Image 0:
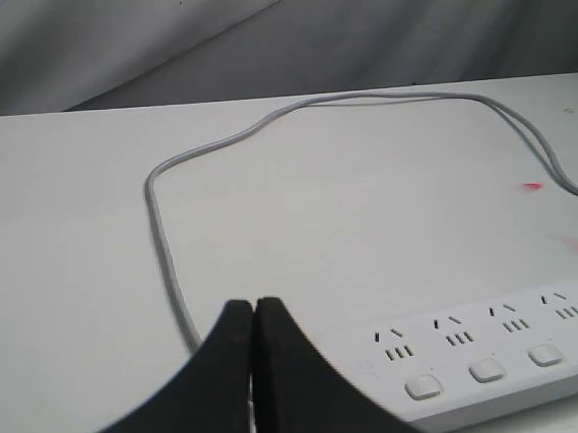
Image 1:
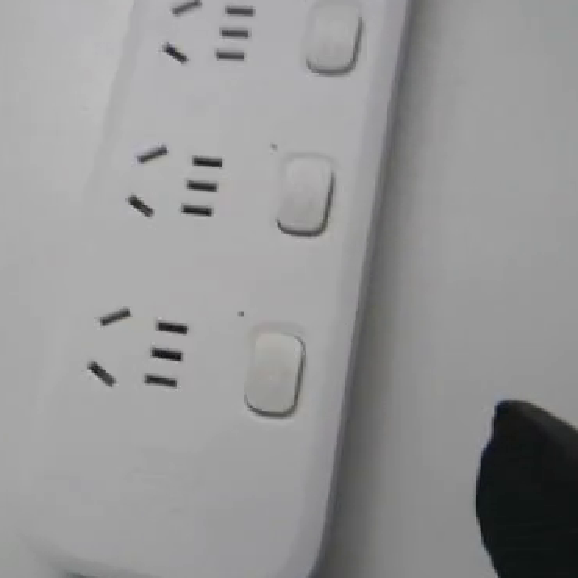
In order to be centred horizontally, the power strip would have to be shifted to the right.
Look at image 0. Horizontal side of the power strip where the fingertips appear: left
